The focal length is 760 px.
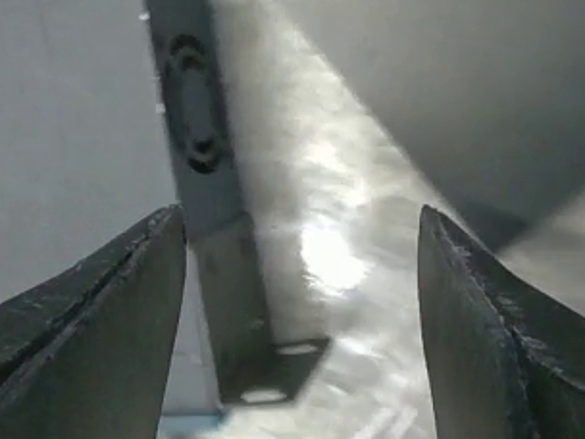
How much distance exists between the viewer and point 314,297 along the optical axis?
0.22 metres

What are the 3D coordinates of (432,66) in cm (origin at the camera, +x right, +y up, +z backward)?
(3.3, 3.7, -17.7)

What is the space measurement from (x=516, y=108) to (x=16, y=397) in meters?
0.13

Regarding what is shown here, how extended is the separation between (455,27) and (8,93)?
0.11 m

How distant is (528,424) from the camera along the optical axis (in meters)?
0.07

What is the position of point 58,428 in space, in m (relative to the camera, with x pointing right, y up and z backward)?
(-0.025, -0.022, -0.085)

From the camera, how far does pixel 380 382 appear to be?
0.22 m

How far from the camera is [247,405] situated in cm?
20.2

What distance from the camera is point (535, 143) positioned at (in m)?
0.17

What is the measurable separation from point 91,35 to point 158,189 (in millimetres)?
40

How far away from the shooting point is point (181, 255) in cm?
14.9

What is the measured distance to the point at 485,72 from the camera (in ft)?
0.57

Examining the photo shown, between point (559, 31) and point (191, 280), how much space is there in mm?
105

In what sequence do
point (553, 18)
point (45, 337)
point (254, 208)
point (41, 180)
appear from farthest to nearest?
point (254, 208), point (41, 180), point (553, 18), point (45, 337)

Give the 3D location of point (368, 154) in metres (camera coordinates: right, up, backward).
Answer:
(0.021, 0.018, -0.211)

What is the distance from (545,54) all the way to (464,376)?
0.325 ft

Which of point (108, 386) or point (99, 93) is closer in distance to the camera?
point (108, 386)

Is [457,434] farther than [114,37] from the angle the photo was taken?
No

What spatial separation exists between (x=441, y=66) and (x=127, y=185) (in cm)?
8.1

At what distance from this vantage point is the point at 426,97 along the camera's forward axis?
17.9cm

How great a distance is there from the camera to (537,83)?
6.73 inches

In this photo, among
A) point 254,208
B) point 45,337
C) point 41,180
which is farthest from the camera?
point 254,208

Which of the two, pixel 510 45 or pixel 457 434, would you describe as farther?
pixel 510 45
